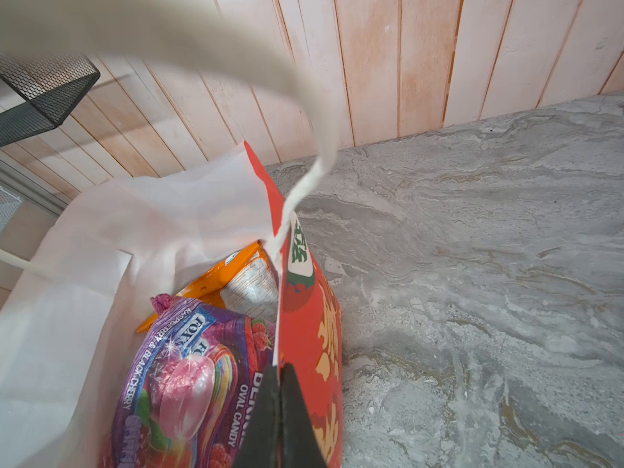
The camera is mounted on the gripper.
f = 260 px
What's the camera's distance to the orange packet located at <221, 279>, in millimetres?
Somewhere near 237 mm.

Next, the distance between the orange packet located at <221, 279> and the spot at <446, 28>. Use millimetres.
My estimate is 391 mm.

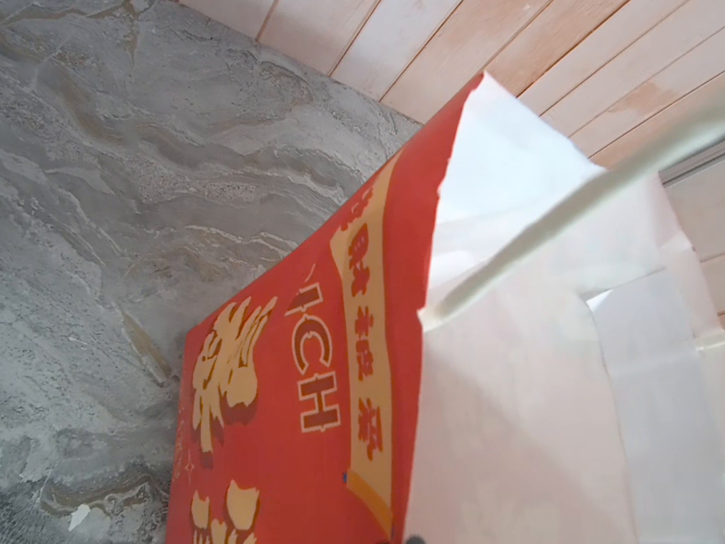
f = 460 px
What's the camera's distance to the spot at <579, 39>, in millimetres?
Somewhere near 475 mm.

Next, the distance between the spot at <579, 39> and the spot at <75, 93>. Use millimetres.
My estimate is 457 mm.

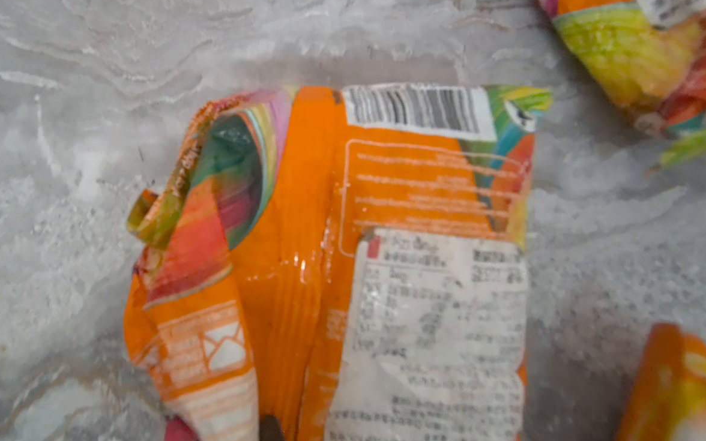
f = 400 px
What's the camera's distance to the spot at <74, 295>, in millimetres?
Somewhere near 113 mm.

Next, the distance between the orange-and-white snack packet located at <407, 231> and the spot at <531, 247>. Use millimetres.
My estimate is 66 mm.

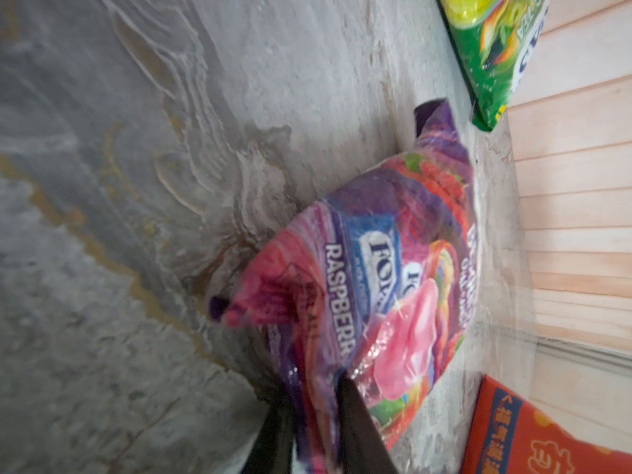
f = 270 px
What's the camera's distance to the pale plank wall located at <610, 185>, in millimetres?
Somewhere near 333 mm.

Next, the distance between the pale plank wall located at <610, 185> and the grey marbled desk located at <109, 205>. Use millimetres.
My estimate is 499 mm.

